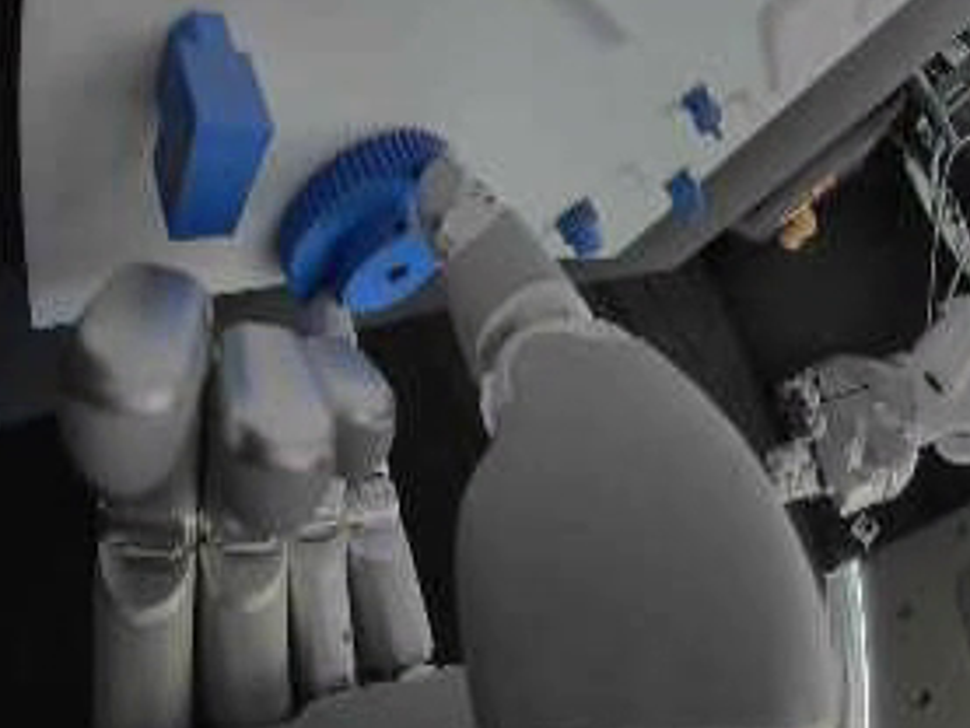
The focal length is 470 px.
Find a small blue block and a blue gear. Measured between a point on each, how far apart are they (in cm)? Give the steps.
Small blue block: at (211, 113), depth: about 5.6 cm
Blue gear: at (351, 229), depth: about 12.9 cm
Gap in the image plane: about 1.0 cm
Depth gap = 12.9 - 5.6 = 7.3 cm
Straight-line distance = sqrt(gap in the image plane^2 + depth gap^2) = sqrt(1.0^2 + 7.3^2) = 7.4 cm
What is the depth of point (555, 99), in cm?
14.0
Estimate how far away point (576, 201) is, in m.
0.225
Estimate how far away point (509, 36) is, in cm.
10.6
